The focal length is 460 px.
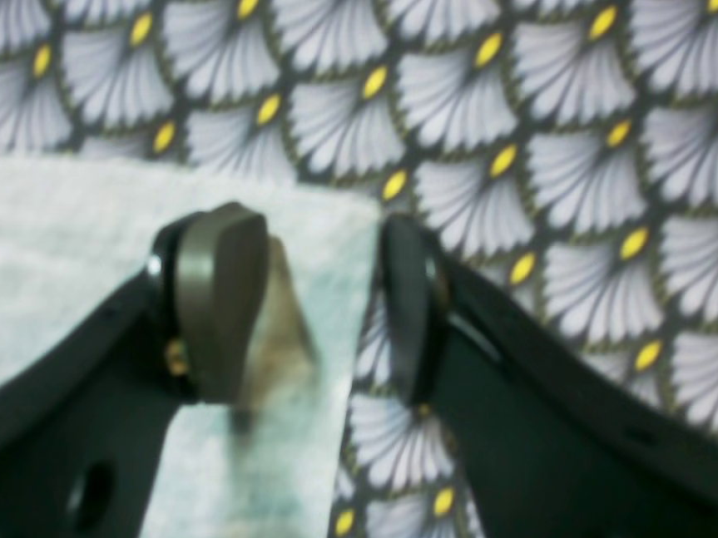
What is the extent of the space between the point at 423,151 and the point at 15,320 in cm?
11.7

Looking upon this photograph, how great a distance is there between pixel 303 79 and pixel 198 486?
0.111 metres

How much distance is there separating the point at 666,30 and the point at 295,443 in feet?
0.451

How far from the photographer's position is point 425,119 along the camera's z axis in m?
0.117

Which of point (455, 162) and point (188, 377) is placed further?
point (455, 162)

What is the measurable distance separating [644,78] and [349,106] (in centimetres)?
7.1

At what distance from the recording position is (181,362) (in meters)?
0.084

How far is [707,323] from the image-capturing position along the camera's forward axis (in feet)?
0.396

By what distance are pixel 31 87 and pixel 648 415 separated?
15.0 cm

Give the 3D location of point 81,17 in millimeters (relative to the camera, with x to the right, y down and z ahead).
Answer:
(-72, -66, 113)

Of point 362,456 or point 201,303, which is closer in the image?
point 201,303

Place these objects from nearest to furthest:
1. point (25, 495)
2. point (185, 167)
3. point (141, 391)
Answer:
point (25, 495)
point (141, 391)
point (185, 167)

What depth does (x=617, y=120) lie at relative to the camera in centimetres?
11.9

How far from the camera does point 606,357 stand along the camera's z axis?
12.0cm

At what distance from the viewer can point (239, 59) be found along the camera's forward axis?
0.377 feet

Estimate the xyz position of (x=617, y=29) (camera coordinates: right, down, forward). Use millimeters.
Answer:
(62, -58, 118)

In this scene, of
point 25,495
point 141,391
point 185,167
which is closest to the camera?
point 25,495

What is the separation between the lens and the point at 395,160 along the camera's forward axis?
0.384 ft

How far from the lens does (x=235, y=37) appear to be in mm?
115

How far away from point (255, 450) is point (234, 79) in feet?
0.318

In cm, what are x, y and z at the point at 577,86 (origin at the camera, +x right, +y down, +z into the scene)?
(5.3, -4.4, 11.8)

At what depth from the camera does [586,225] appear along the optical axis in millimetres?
119

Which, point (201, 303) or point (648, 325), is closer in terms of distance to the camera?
point (201, 303)
